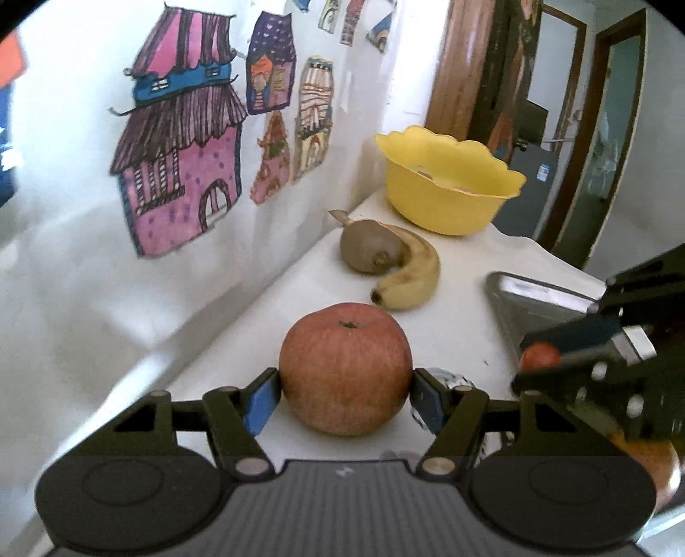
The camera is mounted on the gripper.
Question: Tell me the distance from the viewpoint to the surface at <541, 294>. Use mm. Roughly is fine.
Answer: 321

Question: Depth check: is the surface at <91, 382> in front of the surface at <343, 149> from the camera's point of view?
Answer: Yes.

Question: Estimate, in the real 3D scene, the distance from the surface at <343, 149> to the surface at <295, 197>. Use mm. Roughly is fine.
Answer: 126

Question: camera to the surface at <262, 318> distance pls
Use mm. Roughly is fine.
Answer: 215

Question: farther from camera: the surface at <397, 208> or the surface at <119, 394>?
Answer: surface at <397, 208>

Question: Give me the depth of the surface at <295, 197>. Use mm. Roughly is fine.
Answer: 239

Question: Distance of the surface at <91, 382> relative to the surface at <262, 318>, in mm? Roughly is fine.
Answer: 133

